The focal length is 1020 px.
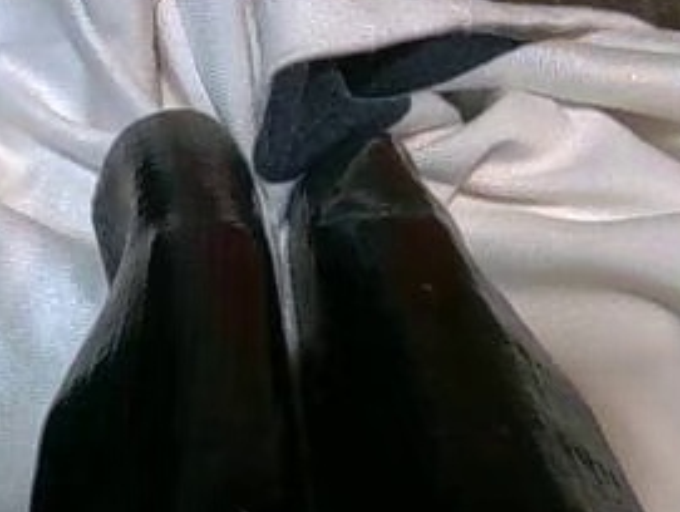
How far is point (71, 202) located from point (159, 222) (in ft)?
0.123

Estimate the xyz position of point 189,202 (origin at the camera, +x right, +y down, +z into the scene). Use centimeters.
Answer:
(-1.2, -0.4, 7.8)

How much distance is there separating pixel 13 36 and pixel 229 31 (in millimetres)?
28

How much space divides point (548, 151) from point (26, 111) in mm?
59

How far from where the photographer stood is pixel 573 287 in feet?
0.367

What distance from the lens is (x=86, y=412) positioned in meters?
0.065

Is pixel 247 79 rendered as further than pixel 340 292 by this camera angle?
Yes

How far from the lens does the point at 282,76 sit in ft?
0.344

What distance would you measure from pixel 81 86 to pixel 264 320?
0.055 meters

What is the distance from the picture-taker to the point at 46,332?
4.05 inches

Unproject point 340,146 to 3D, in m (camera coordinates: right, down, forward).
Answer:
(0.000, -0.010, 0.096)

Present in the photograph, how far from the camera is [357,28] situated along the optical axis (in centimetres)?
10.7

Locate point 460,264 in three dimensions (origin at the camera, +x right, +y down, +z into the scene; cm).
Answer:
(0.8, 0.0, 7.5)

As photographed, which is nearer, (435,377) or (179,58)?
(435,377)

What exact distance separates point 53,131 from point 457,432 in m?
0.065

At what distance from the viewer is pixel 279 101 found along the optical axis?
10.3cm

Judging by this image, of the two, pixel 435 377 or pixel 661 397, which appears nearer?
pixel 435 377

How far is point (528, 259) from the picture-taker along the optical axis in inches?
4.40

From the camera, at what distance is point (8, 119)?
0.114 m

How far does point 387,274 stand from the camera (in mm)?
73
